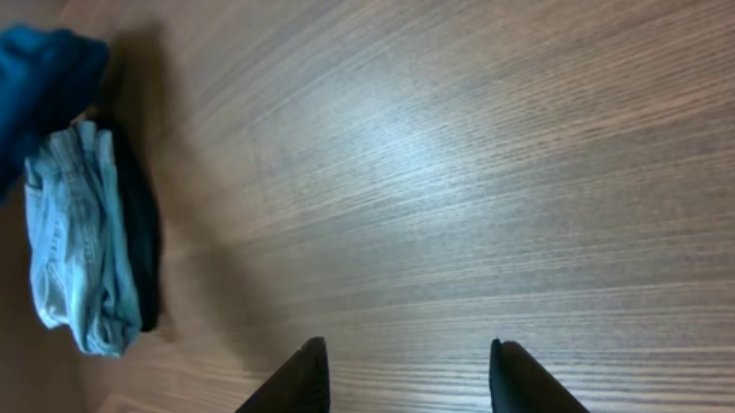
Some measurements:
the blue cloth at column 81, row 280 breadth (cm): 10.9
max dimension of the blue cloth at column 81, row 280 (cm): 25.3
